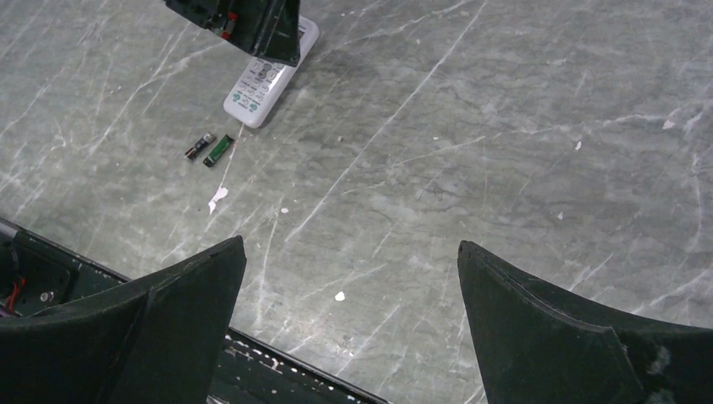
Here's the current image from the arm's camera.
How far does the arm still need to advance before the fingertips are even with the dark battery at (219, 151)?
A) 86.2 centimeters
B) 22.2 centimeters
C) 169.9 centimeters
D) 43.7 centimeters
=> B
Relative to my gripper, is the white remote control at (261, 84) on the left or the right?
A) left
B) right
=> A
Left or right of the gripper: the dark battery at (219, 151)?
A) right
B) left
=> B
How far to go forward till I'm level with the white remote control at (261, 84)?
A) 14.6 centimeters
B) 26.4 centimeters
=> B
